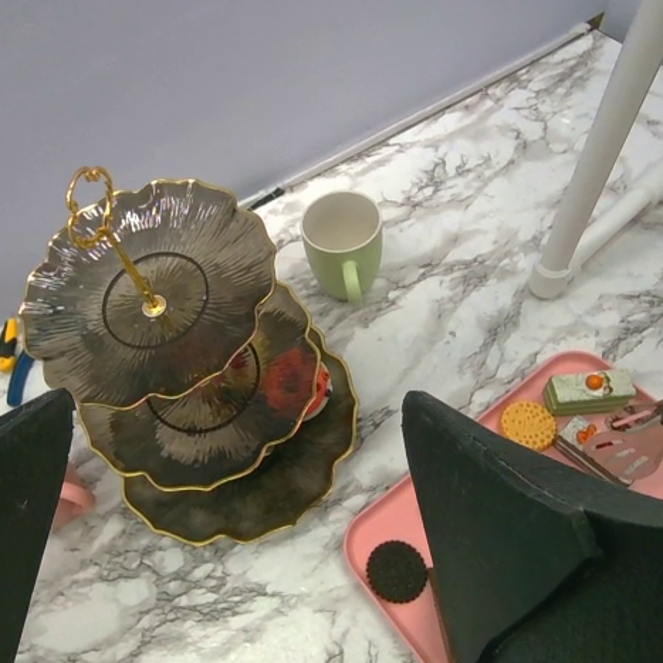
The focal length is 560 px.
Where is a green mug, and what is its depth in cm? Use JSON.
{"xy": [340, 225], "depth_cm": 59.2}
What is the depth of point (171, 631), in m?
0.486
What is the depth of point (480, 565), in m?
0.097
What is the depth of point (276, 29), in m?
0.594
